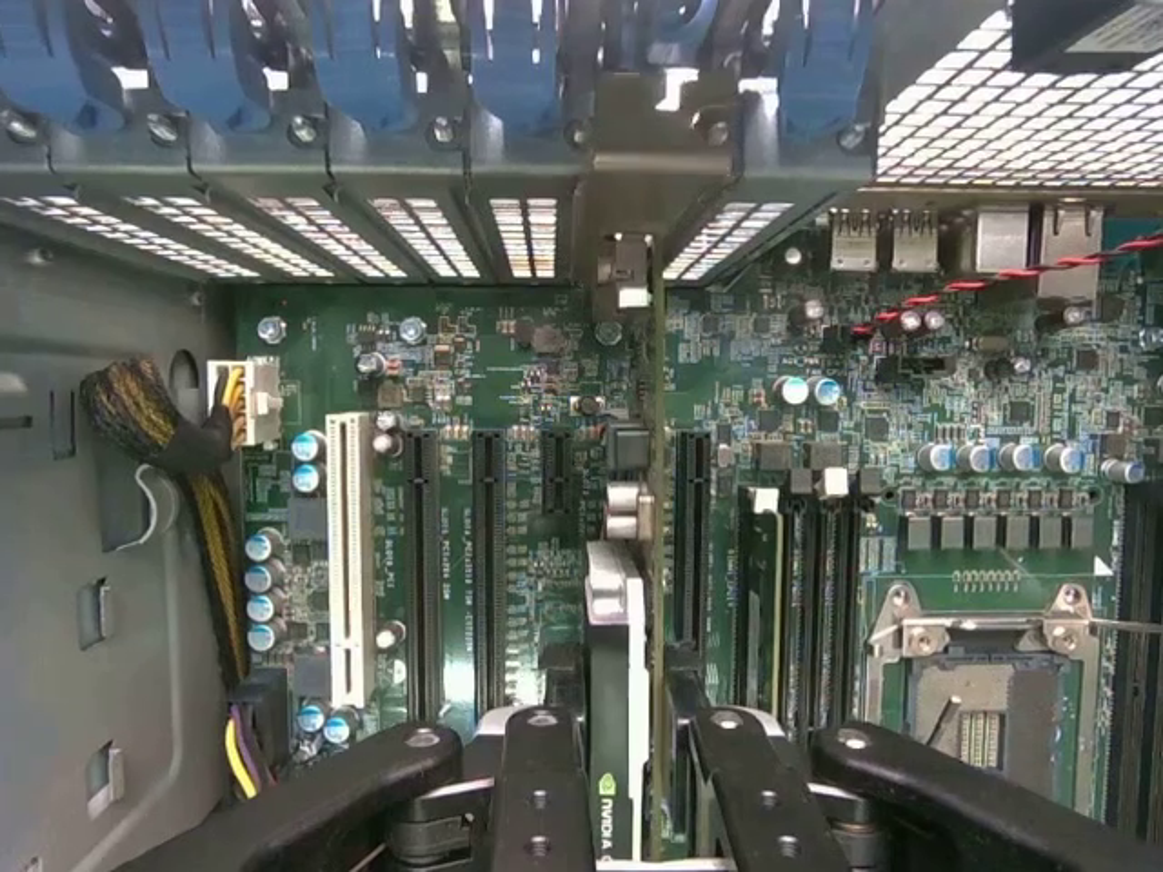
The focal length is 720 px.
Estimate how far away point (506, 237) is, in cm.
15.0
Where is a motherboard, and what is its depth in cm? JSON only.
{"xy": [891, 507], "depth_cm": 22.3}
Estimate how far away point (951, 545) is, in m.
0.217
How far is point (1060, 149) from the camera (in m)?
0.154
